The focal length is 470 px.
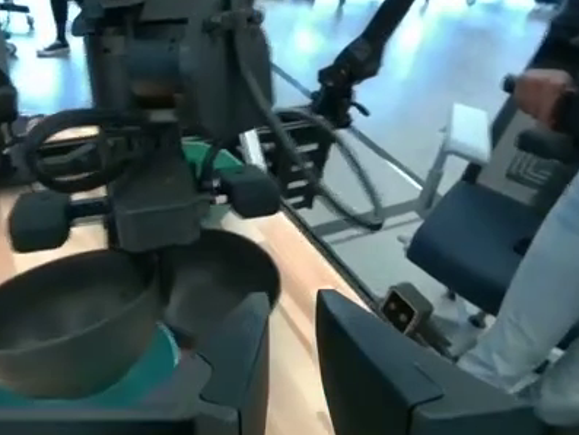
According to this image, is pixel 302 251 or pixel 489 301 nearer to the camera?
pixel 302 251

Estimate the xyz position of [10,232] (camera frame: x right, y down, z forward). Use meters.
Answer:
(-0.177, 0.010, 0.284)

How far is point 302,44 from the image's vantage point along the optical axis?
380.6 cm

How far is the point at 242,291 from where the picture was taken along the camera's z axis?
526 mm

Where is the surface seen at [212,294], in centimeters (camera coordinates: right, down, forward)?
(-8.8, 8.6, 52.5)

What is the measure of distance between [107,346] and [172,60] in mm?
181

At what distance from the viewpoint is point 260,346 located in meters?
0.077

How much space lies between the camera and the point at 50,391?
0.939 ft

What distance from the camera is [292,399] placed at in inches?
18.45

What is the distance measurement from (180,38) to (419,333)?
421mm

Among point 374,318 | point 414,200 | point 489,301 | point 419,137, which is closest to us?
point 374,318

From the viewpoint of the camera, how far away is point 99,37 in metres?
0.276

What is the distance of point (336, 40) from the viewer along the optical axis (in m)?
4.040

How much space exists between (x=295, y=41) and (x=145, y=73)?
3830 mm

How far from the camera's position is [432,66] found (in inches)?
155.30

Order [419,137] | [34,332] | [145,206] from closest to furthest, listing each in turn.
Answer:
[145,206] → [34,332] → [419,137]

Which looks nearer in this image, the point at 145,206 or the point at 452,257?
the point at 145,206

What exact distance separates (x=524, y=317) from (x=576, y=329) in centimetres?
13.2

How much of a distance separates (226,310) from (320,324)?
1.413 ft

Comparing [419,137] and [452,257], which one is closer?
[452,257]

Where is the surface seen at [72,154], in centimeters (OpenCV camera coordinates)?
(-32.5, -9.5, 67.9)

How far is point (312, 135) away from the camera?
2.988 ft

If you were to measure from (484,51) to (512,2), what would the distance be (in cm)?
168.3
